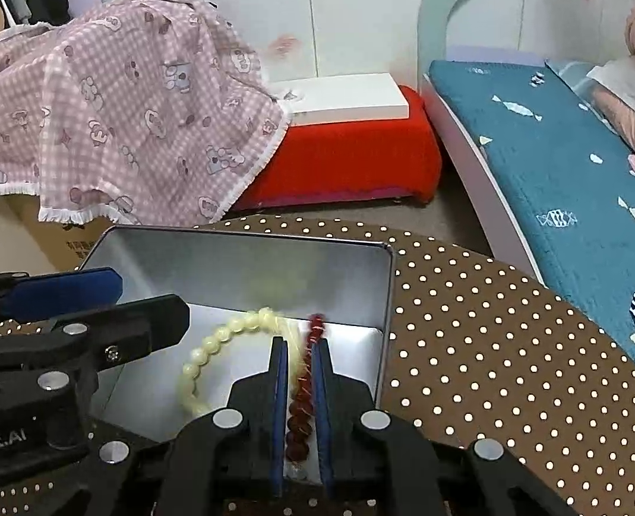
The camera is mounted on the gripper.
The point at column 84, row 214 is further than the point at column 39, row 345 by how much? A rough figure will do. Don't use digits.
Fifty-four centimetres.

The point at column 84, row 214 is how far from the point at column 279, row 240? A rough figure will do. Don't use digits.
Sixty-three centimetres.

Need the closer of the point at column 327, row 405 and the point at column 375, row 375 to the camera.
The point at column 327, row 405.

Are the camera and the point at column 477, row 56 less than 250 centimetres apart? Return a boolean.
True

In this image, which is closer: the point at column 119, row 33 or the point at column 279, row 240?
The point at column 279, row 240.

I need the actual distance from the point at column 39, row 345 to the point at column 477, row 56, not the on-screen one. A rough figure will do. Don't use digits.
One hundred forty-eight centimetres.

